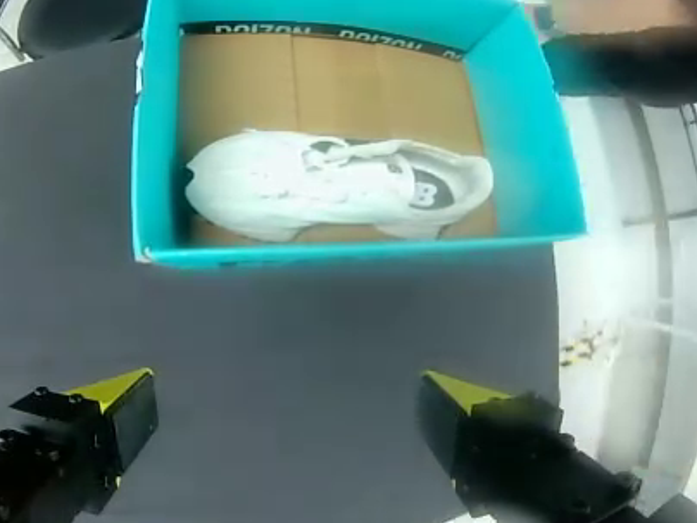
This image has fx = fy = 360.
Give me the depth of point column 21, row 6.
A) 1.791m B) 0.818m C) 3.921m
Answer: B)
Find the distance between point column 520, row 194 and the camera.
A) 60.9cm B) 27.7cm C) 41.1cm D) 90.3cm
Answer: C)
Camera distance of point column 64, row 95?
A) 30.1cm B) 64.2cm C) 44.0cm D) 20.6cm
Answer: A)
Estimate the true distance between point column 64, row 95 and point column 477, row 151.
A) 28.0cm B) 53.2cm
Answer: B)
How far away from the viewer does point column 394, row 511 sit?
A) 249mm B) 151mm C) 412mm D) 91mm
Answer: C)
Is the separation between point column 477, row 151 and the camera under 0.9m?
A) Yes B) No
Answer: A)
